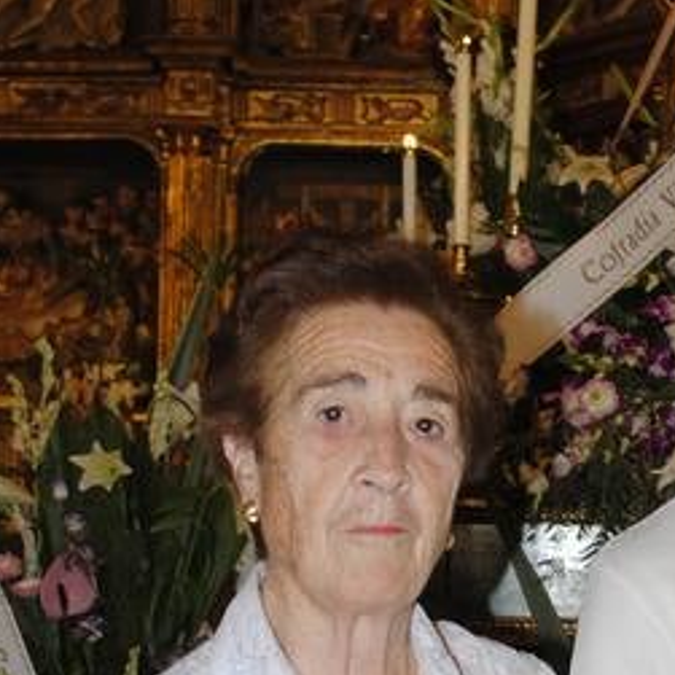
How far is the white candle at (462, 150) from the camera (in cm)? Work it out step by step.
Edge pixels: (463, 37), (459, 266)
Actual span: about 36.2 cm
Span in the image = sqrt((463 - 459)^2 + (266 - 37)^2) = 229 px
Focal length: about 1910 px
Depth = focal length * actual span / span in the image = 1910 * 36.2 / 229 = 301.9 cm
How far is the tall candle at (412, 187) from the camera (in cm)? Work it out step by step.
Edge pixels: (410, 132), (410, 242)
Actual span: about 18.4 cm
Span in the image = 242 - 132 = 110 px
Depth = focal length * actual span / span in the image = 1910 * 18.4 / 110 = 319.5 cm
